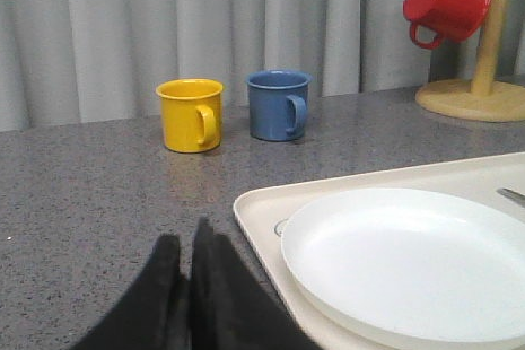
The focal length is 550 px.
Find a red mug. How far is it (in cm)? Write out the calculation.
Pixel: (445, 2)
Opposite edges: (404, 0), (481, 23)
Span in the image = √((481 − 404)² + (23 − 0)²) = 80 px
Actual span ≈ 10.0 cm
Depth = focal length × actual span ÷ span in the image = 550 × 10.0 ÷ 80 = 68.8 cm
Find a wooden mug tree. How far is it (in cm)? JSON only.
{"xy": [482, 98], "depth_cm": 73.0}
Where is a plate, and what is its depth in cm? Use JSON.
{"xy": [429, 273], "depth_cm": 39.6}
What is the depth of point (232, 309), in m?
0.086
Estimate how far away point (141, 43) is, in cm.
74.5
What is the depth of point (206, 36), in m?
0.750
